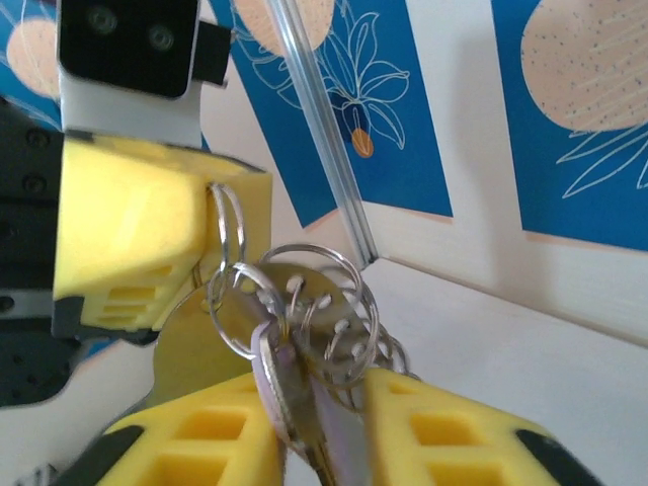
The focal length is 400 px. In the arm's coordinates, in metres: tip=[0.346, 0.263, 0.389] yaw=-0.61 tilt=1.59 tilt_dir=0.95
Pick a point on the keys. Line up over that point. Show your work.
Keys: at (278, 390)
Going straight down, the gripper lands at: (327, 385)
Gap right in the picture: about -0.003 m
Gap up in the picture: about -0.017 m
Picture right, in the arm's axes = (cos(yaw), sin(yaw)) = (cos(-0.61), sin(-0.61)) = (0.820, -0.573)
Picture up, in the arm's axes = (-sin(yaw), cos(yaw)) = (0.573, 0.820)
Move = gap right * picture right + gap up * picture up = -0.003 * (0.820, -0.573) + (-0.017) * (0.573, 0.820) = (-0.012, -0.012) m
New position = tip + move = (0.346, 0.263) + (-0.012, -0.012) = (0.334, 0.251) m
Distance to move = sqrt((-0.012)^2 + (-0.012)^2) = 0.017 m
Lined up already (within 0.02 m)? 0.017 < 0.02, so yes
